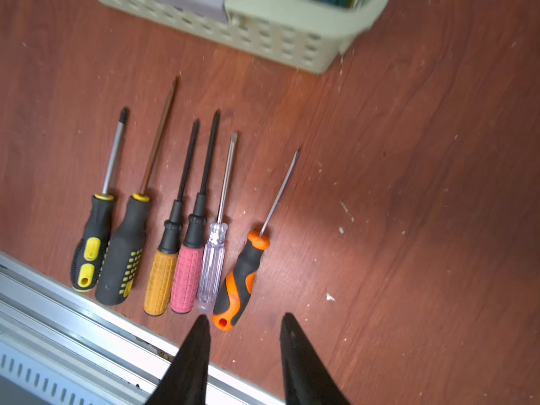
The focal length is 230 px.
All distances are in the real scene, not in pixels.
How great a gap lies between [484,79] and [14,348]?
493 mm

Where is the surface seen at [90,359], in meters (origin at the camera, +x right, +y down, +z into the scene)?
(-0.188, 0.154, 0.223)

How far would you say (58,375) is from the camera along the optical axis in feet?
0.738

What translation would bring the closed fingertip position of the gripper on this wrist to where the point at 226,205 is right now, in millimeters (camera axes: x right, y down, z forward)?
(-30, -48, 99)

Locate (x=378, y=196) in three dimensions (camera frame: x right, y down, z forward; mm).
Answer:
(85, -5, 188)

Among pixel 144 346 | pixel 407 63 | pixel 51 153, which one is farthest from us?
pixel 144 346

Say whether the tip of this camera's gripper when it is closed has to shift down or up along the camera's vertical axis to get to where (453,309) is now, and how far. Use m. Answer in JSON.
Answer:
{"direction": "down", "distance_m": 0.030}

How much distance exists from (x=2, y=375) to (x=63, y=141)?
10.28 inches

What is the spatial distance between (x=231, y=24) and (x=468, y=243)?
225 mm

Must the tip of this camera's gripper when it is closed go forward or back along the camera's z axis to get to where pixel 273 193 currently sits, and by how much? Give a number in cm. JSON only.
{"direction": "forward", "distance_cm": 9.6}

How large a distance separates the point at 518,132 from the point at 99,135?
33.3 centimetres

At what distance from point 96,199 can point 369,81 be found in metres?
0.240

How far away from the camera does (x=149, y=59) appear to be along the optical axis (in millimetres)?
182

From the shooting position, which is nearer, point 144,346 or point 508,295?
point 508,295

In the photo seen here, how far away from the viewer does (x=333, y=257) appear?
19.6cm

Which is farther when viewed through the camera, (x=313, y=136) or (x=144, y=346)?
(x=144, y=346)

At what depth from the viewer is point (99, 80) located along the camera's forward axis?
18.6cm

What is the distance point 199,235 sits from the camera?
18.7 centimetres

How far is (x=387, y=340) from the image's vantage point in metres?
0.204

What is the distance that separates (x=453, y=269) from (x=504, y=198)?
0.060m

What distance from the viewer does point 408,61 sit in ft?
0.576

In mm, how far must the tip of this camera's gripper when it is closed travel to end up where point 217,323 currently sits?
104

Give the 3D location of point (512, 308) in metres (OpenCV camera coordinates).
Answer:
(0.188, 0.077, 0.196)

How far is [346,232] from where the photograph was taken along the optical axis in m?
0.193

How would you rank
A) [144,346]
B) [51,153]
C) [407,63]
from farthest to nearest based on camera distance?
[144,346], [51,153], [407,63]

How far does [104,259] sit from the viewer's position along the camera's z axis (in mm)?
181
